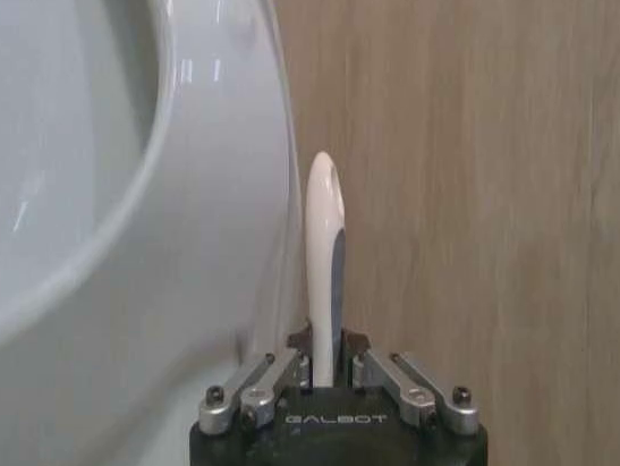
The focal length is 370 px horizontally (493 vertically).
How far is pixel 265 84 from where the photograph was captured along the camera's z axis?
236 mm

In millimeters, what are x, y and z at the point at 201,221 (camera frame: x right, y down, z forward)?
(-59, -4, 201)

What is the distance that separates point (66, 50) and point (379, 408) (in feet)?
0.74

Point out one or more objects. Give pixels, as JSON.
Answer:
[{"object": "toilet brush", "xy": [325, 260]}]

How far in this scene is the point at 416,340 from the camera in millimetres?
510

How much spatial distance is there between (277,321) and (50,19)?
198mm

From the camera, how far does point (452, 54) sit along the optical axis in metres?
0.43

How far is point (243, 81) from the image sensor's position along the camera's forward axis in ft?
0.72

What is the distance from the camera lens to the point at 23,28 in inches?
7.86

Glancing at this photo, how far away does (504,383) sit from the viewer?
16.87 inches

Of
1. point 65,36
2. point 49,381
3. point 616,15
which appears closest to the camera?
point 49,381

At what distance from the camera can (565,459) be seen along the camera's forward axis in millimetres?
390

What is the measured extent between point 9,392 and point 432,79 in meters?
0.44

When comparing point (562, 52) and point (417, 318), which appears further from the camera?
point (417, 318)

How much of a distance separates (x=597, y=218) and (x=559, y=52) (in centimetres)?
13.0

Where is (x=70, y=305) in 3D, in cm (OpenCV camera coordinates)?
(-9.9, 2.2, 15.2)

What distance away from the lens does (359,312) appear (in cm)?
57.0

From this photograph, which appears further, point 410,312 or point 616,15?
point 410,312
